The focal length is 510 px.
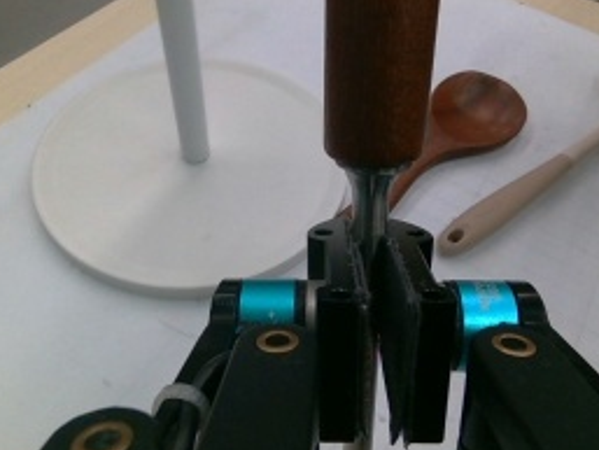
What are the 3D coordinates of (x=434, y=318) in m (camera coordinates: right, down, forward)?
(0.020, 0.014, 0.074)

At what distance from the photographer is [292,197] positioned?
33.2 centimetres

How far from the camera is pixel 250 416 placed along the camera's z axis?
0.053 metres

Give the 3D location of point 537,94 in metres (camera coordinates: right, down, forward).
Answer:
(0.205, -0.113, 0.431)

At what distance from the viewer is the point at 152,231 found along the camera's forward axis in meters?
0.309

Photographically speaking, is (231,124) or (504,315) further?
(231,124)

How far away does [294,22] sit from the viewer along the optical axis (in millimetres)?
464

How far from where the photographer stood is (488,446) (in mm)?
67

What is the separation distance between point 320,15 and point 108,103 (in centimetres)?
21.7

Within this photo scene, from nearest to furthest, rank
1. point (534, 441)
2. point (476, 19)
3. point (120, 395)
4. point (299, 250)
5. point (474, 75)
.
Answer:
point (534, 441)
point (120, 395)
point (299, 250)
point (474, 75)
point (476, 19)

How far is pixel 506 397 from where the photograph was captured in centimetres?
5.7

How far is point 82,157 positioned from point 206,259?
0.383 ft

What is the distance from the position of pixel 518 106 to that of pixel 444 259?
0.160 meters

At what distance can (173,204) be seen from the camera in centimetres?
32.2

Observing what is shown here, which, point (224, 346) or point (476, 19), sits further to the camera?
point (476, 19)

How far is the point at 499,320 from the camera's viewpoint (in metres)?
0.073

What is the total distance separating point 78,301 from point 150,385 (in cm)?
6.8

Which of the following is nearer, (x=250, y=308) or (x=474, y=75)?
(x=250, y=308)

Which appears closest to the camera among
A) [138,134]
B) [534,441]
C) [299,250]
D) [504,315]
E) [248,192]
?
[534,441]

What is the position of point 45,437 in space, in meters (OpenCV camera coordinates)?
(-0.125, 0.104, 0.249)

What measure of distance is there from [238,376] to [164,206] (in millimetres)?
274

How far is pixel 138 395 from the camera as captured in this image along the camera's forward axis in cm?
26.3

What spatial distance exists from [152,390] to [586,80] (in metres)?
0.439
